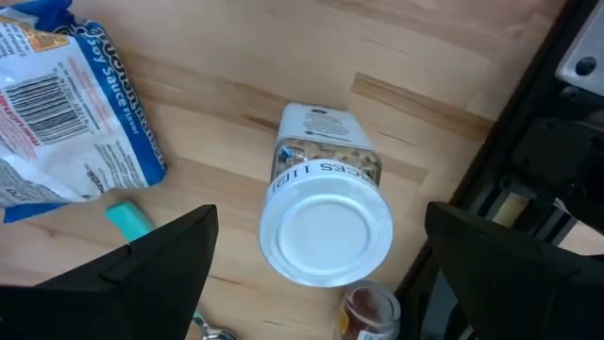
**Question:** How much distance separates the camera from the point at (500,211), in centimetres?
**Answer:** 20.5 centimetres.

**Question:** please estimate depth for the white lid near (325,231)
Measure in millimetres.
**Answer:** 99 millimetres.

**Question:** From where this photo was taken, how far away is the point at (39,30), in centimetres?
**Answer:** 14.0 centimetres.

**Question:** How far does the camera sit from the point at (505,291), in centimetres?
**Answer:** 7.7 centimetres.

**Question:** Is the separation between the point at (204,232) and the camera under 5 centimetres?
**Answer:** Nope.

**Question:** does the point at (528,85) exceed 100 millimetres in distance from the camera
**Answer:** Yep.

